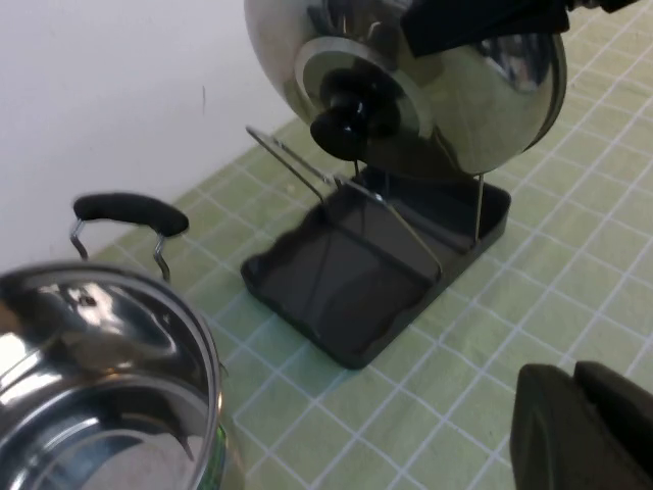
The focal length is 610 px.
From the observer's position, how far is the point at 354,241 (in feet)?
1.947

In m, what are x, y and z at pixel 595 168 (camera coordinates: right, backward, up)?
(0.266, -0.606, 0.083)

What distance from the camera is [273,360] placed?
51.7 cm

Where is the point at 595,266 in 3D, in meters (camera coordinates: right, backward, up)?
(0.230, -0.525, -0.011)

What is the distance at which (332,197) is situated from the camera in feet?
2.073

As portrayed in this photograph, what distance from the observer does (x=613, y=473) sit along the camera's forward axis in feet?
0.249

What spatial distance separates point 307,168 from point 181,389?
0.302 m

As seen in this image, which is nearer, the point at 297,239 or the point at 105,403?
the point at 105,403

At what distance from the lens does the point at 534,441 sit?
99mm

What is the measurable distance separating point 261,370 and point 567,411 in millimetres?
437

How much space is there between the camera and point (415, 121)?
1.249 feet

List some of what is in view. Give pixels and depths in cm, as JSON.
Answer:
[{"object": "lid", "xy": [459, 113], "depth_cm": 36.6}, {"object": "rack", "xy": [337, 277], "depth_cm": 56.6}]

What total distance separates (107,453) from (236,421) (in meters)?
0.097

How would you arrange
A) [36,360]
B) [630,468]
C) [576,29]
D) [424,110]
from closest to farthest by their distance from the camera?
[630,468], [424,110], [36,360], [576,29]

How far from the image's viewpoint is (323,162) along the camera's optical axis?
691mm

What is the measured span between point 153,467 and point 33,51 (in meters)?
0.324

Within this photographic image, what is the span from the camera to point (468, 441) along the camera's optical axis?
439 mm

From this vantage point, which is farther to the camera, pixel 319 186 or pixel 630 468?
pixel 319 186
